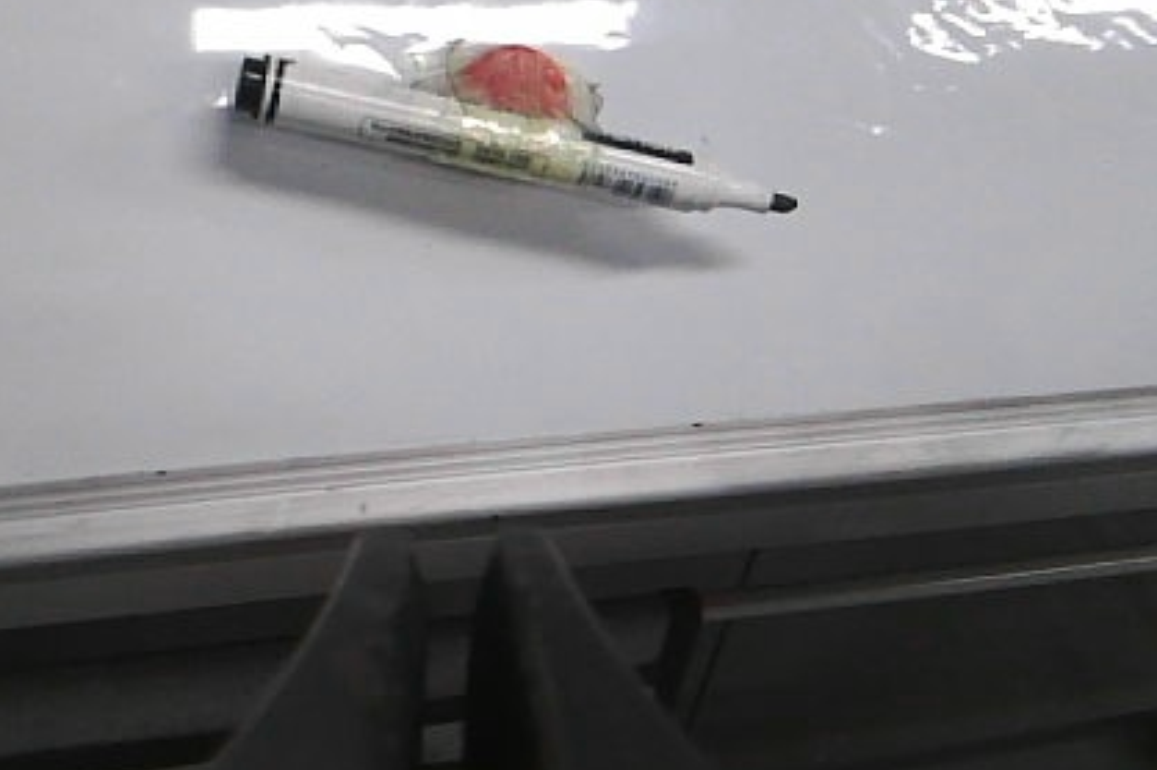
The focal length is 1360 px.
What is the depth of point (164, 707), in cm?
41.7
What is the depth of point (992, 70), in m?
0.36
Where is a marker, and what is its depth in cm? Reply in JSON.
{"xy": [292, 95], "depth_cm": 30.3}
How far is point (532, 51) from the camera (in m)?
0.32
